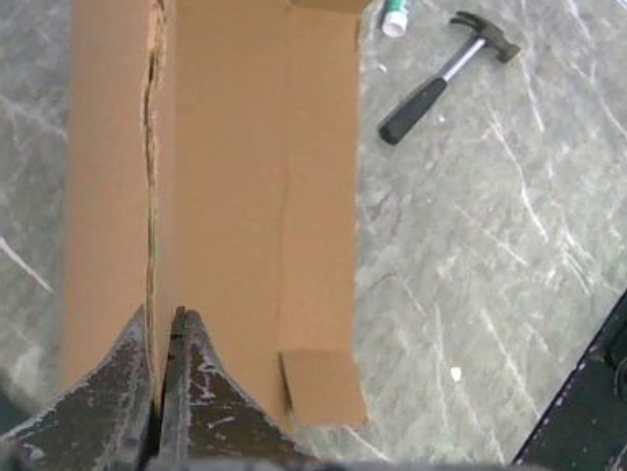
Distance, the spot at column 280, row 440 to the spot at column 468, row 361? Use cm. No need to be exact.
It's about 51cm.

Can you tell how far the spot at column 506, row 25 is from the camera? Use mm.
700mm.

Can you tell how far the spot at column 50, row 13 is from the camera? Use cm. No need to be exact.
The depth is 54cm.

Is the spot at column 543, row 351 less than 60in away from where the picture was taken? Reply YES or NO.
YES

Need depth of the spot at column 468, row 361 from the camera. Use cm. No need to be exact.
That's 57cm.

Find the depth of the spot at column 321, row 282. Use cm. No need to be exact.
The depth is 48cm.

